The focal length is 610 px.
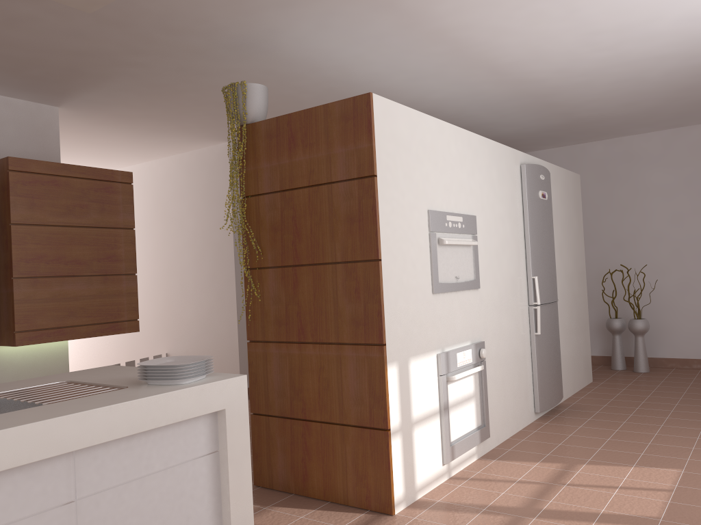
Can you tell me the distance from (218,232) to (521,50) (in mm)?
3381

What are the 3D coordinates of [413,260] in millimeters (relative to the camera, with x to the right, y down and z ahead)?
(322, -12, 3122)

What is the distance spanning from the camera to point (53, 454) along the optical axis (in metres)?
1.58

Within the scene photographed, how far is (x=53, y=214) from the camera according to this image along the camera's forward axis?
13.3 ft

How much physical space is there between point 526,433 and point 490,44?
2.56 metres

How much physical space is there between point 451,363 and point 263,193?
139 cm

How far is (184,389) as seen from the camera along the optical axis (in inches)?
76.3

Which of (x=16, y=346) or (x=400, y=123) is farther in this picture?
(x=16, y=346)

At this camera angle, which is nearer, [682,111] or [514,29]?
[514,29]

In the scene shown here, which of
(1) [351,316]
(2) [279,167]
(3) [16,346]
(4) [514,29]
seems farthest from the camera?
(3) [16,346]

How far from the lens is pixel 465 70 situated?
416 centimetres

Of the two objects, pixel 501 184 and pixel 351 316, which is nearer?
pixel 351 316

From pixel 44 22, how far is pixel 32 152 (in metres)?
1.50

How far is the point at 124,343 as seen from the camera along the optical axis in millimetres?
6905

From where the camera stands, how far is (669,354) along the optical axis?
6.38 metres

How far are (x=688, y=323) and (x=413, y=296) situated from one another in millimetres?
4508

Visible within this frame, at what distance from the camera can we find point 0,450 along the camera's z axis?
1479 mm

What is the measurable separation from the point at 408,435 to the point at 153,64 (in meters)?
2.66

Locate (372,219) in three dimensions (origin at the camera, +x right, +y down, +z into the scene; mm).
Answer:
(106, -206, 2880)

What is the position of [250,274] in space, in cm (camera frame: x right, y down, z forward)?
(-55, 7, 335)

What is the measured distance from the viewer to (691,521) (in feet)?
8.56

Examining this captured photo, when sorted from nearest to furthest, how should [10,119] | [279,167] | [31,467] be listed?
1. [31,467]
2. [279,167]
3. [10,119]

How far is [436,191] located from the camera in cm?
338
